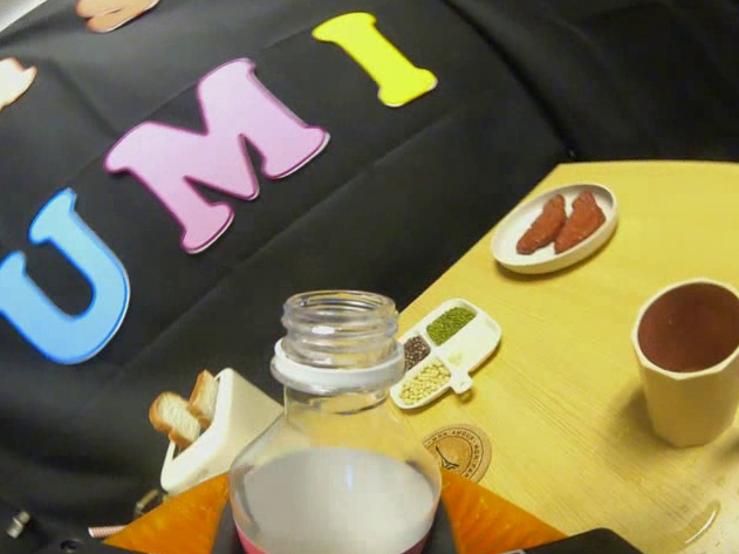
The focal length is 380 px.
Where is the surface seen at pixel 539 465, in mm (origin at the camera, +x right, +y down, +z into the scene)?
(145, 173, 258)

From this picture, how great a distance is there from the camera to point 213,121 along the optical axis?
623 mm

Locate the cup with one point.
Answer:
[691,361]

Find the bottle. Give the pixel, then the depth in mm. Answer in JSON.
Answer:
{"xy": [334, 484], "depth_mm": 76}

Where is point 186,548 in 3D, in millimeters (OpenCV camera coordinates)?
(-44, 76, 63)

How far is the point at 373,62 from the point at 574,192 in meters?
0.512

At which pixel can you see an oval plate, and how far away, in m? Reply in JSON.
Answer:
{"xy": [553, 225], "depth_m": 0.544}

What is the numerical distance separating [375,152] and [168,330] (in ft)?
1.811

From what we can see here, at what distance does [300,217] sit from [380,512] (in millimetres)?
652

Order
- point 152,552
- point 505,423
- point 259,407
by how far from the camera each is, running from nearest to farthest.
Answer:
1. point 152,552
2. point 505,423
3. point 259,407

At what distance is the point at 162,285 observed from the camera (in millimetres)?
614

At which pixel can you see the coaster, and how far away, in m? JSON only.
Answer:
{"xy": [459, 450], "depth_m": 0.324}

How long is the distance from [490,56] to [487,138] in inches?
11.89

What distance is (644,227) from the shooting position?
422 millimetres

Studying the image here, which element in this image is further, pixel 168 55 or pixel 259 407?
pixel 168 55

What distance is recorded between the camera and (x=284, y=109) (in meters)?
0.663

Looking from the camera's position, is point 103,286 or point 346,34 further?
point 346,34

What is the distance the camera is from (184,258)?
624 millimetres

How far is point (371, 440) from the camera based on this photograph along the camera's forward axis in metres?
0.084

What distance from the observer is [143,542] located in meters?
0.060

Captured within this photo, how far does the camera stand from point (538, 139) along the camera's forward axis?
0.858 m
